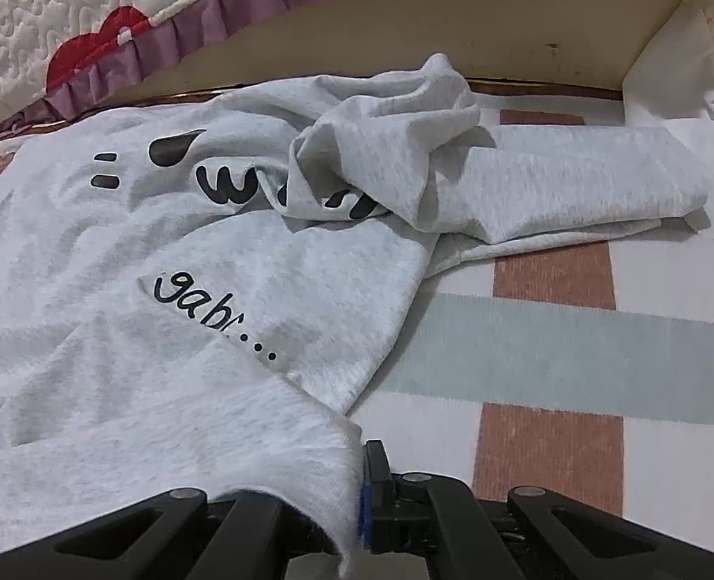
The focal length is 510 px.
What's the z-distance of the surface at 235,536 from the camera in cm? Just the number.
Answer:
7.0
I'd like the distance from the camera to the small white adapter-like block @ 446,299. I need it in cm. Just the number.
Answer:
Not visible
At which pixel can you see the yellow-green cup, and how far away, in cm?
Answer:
No yellow-green cup in this image
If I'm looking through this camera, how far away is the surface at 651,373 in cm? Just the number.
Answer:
23.0
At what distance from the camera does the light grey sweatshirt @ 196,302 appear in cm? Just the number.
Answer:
28.1
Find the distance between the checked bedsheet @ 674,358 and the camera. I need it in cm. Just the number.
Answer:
23.4
